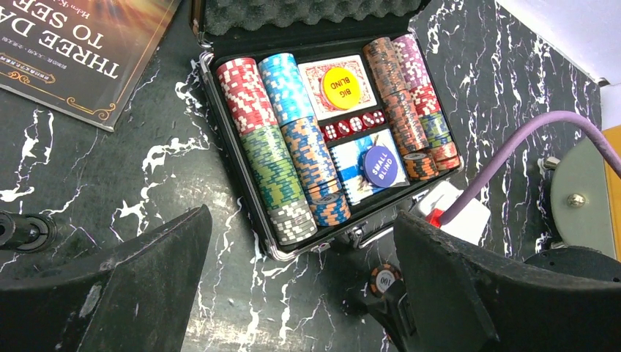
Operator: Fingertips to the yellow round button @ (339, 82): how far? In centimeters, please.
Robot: 24.1cm
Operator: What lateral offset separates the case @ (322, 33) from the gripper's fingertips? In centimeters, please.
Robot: right by 2.2cm
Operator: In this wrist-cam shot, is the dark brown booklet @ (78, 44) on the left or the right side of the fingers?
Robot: left
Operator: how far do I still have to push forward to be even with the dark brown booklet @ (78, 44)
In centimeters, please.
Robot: 17.5cm
